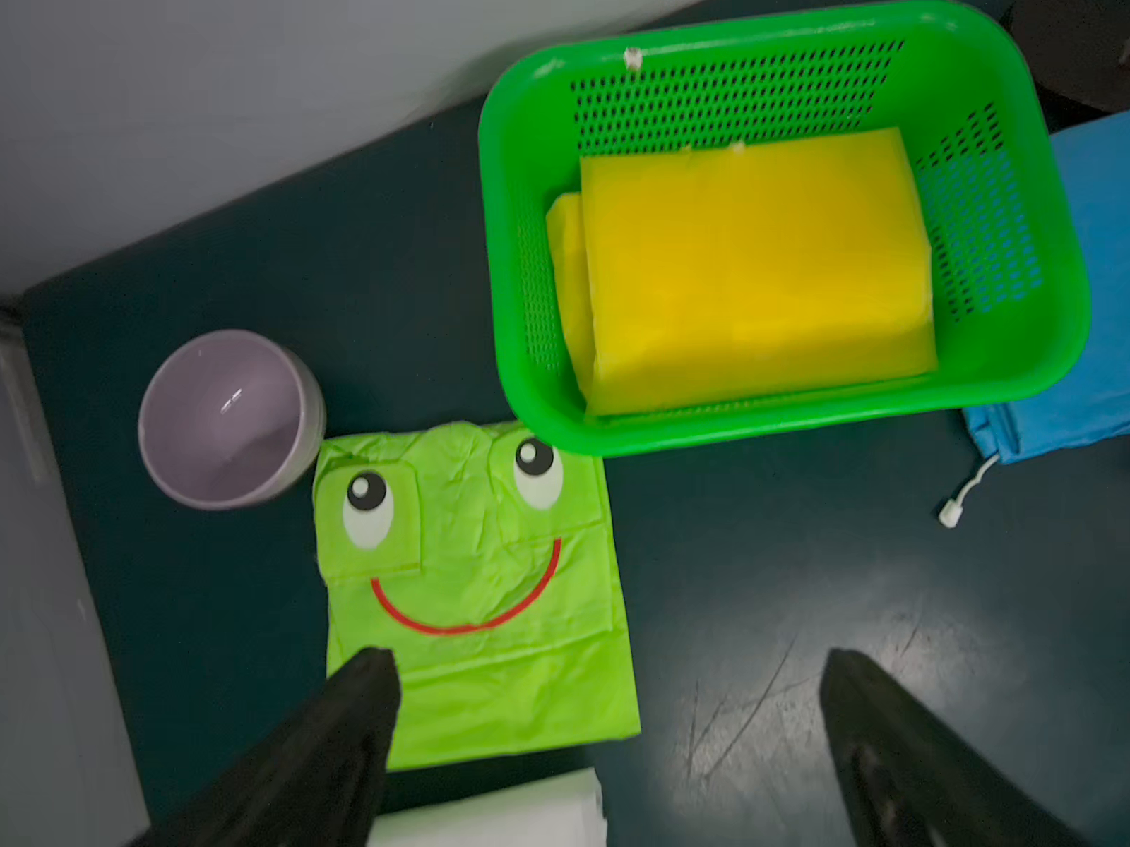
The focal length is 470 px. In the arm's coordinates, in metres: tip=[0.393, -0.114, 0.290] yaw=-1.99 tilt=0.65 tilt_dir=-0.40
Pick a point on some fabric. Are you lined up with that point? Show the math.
Fabric: at (465, 531)
Where the gripper would land if lowered vertically: (620, 550)
Gap right in the picture ≈ -0.116 m
Gap up in the picture ≈ 0.015 m
Picture right, in the arm's axes = (cos(yaw), sin(yaw)) = (cos(-1.99), sin(-1.99)) = (-0.407, -0.913)
Picture up, in the arm's axes = (-sin(yaw), cos(yaw)) = (0.913, -0.407)
Move = gap right × picture right + gap up × picture up = -0.116 × (-0.407, -0.913) + 0.015 × (0.913, -0.407) = (0.061, 0.100) m
New position = tip + move = (0.393, -0.114) + (0.061, 0.100) = (0.454, -0.014) m
Length of the move = √(0.061² + 0.100²) = 0.117 m
Lined up (within 0.02 m)? 0.117 ≥ 0.02, so no
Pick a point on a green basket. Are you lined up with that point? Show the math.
Green basket: at (922, 68)
Where the gripper would land if lowered vertically: (620, 550)
Gap right in the picture ≈ 0.215 m
Gap up in the picture ≈ 0.311 m
Picture right, in the arm's axes = (cos(yaw), sin(yaw)) = (cos(-1.99), sin(-1.99)) = (-0.407, -0.913)
Picture up, in the arm's axes = (-sin(yaw), cos(yaw)) = (0.913, -0.407)
Move = gap right × picture right + gap up × picture up = 0.215 × (-0.407, -0.913) + 0.311 × (0.913, -0.407) = (0.196, -0.323) m
New position = tip + move = (0.393, -0.114) + (0.196, -0.323) = (0.589, -0.437) m
Length of the move = √(0.196² + (-0.323)²) = 0.378 m
Lined up (within 0.02 m)? 0.378 ≥ 0.02, so no
